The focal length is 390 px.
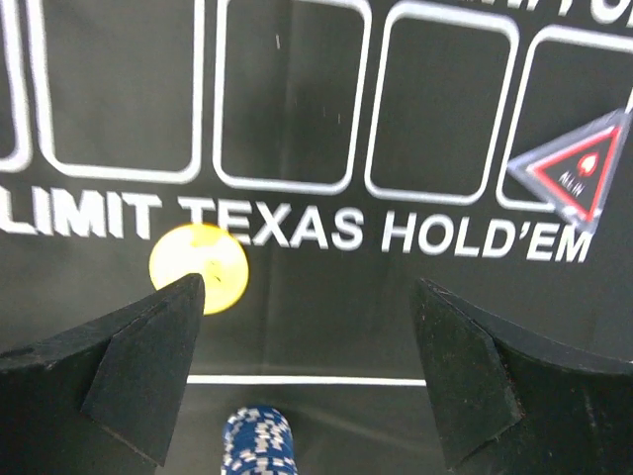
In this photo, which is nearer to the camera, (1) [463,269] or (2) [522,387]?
(2) [522,387]

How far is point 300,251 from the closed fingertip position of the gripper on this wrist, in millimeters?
68

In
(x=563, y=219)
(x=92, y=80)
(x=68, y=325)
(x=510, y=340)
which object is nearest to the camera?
(x=510, y=340)

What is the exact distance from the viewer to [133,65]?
177 mm

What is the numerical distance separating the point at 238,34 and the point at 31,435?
0.566 feet

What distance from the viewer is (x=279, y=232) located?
21.1 centimetres

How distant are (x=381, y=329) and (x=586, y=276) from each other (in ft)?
0.454

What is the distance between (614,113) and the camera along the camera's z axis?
0.217 meters

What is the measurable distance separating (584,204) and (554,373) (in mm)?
210

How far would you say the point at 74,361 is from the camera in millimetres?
69

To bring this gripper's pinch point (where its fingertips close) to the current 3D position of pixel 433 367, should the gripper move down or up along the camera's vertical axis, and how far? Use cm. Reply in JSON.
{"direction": "down", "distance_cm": 2.2}

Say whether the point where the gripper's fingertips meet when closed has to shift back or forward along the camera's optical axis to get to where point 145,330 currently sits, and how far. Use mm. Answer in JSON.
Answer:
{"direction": "back", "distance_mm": 52}

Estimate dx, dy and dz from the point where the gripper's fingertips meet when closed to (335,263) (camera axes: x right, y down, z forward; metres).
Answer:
(0.015, -0.003, 0.072)

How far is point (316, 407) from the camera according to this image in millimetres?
251

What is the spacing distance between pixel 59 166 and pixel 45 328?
9.0 centimetres

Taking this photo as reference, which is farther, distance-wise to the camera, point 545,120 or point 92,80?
point 545,120

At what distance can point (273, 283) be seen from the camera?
220mm

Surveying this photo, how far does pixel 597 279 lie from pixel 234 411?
248 mm

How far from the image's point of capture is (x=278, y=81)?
0.188 meters

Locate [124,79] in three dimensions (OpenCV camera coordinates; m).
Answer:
(-0.088, -0.072, 0.178)

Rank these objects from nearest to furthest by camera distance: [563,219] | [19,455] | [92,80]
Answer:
[19,455] → [92,80] → [563,219]

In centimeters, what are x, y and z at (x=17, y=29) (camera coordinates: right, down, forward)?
(-12.9, -9.0, 16.7)

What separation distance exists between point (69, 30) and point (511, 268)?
26.4 centimetres

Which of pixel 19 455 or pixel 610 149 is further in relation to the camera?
pixel 610 149

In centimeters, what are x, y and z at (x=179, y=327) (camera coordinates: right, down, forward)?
(-4.3, 2.9, 12.2)

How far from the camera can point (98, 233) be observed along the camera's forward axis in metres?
0.198

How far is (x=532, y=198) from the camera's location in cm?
22.6
